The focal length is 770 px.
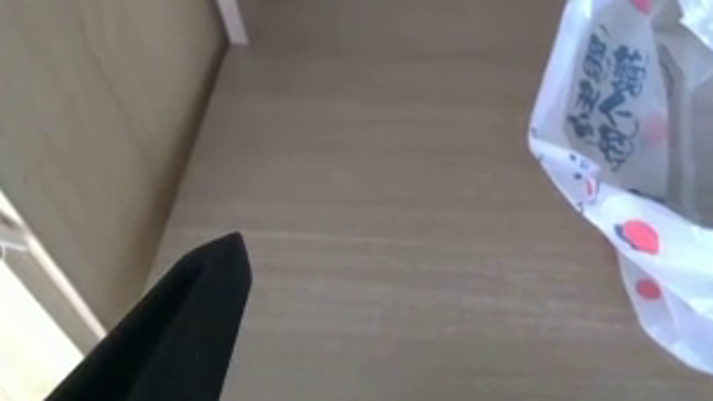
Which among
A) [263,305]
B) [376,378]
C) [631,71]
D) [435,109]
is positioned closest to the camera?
[376,378]

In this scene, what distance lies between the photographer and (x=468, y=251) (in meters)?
0.535

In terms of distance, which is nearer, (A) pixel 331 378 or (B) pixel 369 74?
(A) pixel 331 378

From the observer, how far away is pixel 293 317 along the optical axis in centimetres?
51.5

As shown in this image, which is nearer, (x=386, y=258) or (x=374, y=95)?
(x=386, y=258)

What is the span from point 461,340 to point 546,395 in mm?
65

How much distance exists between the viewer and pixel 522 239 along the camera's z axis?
0.536 metres

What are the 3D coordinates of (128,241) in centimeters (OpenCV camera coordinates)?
(-15.4, 3.1, 56.6)

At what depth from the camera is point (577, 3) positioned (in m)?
0.499

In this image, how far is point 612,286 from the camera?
1.654ft

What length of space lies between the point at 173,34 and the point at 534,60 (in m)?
0.283

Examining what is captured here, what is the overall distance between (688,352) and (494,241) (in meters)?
0.154

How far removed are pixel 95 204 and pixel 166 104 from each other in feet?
0.371

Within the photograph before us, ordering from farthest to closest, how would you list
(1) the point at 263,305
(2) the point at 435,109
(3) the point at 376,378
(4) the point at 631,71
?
1. (2) the point at 435,109
2. (4) the point at 631,71
3. (1) the point at 263,305
4. (3) the point at 376,378

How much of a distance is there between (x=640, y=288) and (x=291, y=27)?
15.22 inches

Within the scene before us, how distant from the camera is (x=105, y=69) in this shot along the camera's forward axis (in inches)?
20.92

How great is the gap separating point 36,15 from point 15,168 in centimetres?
8.4

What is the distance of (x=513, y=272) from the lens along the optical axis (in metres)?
0.519

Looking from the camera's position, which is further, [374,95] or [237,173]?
[374,95]

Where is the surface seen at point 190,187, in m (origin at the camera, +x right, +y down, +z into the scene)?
(-0.118, -0.007, 0.596)

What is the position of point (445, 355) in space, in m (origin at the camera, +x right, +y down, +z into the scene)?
(0.056, 0.098, 0.484)

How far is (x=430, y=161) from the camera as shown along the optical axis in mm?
591

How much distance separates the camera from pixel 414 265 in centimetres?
53.2
